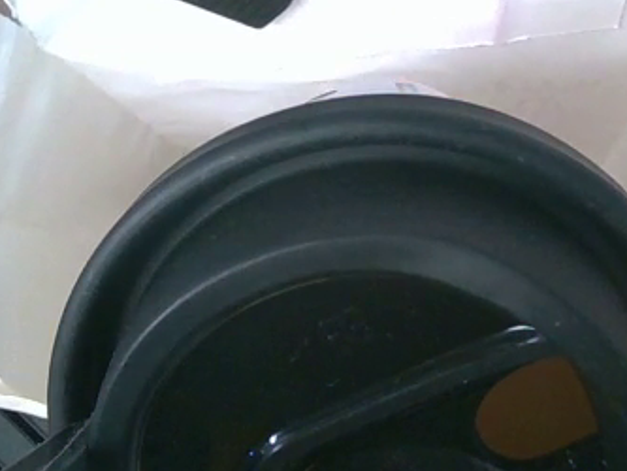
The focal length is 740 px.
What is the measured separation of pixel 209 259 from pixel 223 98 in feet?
0.568

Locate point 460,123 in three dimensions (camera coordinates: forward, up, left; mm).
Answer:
(84, 13, -17)

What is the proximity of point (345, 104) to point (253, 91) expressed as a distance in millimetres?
161

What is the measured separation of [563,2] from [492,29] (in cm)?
2.1

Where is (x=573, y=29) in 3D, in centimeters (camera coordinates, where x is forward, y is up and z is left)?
(19.8, 5.7, -7.2)

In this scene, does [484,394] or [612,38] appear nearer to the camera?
[484,394]

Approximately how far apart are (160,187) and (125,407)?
27 millimetres

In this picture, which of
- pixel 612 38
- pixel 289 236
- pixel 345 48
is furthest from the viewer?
pixel 345 48

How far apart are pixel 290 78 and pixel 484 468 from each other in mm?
171

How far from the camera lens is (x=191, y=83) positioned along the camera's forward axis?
9.56 inches

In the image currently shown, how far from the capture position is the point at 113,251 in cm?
9.4

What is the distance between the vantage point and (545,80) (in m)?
0.206

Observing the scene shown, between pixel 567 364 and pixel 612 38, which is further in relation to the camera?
pixel 612 38

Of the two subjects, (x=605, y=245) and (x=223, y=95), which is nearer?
(x=605, y=245)

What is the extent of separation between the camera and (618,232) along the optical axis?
0.087 meters

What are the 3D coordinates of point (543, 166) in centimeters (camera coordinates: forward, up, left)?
(8.5, 0.8, -2.7)

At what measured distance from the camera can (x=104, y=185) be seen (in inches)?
9.72

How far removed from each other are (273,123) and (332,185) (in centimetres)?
1.1

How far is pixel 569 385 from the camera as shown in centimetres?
8.2

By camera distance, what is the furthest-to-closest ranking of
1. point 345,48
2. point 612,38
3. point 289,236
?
point 345,48
point 612,38
point 289,236

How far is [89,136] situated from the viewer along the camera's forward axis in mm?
242

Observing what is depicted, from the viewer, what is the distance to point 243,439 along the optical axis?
0.289 feet

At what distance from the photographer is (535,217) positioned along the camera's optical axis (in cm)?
8.5
